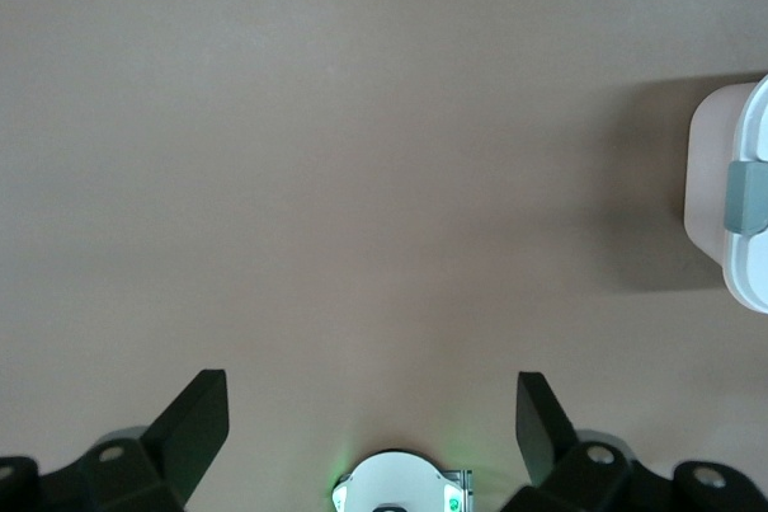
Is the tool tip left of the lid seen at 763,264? Yes.
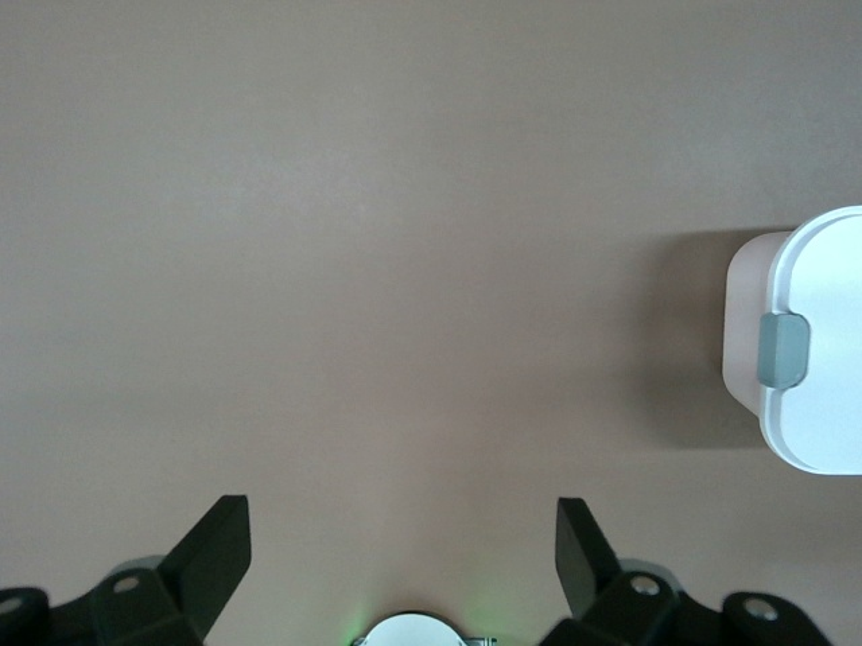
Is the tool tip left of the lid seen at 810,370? Yes.
